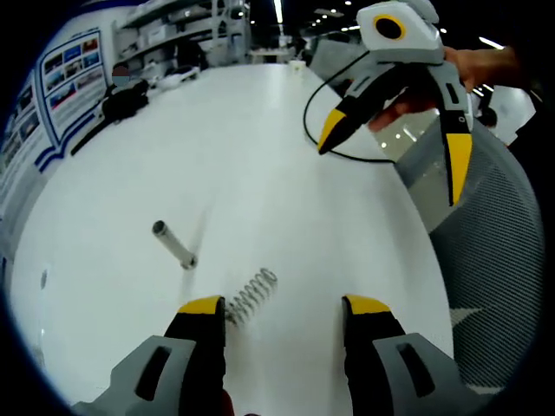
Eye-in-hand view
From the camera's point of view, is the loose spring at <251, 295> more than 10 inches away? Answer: No
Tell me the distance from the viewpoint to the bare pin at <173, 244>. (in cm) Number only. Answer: 11.6
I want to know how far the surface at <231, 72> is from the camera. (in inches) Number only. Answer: 31.8
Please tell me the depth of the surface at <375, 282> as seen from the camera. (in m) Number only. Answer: 0.141
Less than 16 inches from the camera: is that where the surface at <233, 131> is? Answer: Yes
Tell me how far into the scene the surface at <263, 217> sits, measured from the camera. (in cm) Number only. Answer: 18.2
